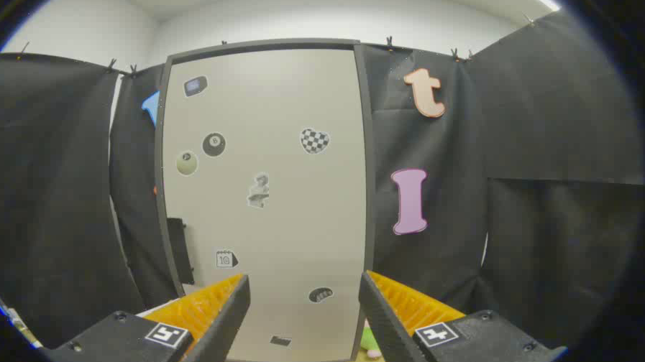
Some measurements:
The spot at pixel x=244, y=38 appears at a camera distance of 95.6 cm.
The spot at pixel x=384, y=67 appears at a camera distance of 91.2 cm.
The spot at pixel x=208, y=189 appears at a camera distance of 36.0 cm.
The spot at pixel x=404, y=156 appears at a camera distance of 92.7 cm.
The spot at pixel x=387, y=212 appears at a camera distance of 93.6 cm.
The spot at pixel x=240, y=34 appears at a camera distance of 95.9 cm.
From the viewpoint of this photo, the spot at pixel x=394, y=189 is 93.0 cm away.
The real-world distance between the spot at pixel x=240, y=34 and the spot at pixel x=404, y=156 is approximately 111.2 cm.
